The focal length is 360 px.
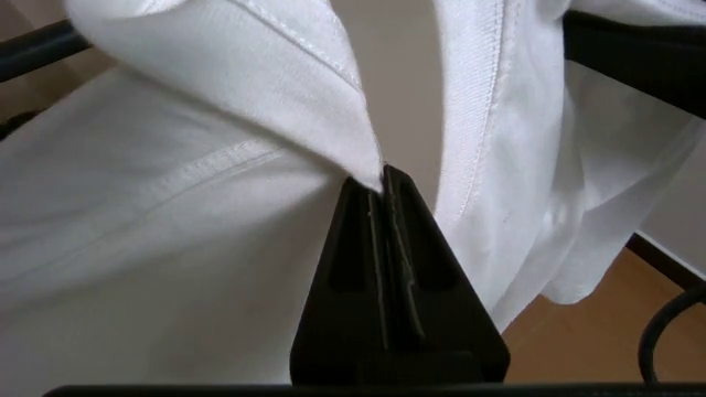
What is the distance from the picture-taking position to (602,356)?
116.9 cm

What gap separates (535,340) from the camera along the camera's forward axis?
1.221 m

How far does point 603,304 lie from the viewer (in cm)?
126.2

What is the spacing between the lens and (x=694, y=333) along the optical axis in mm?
1177
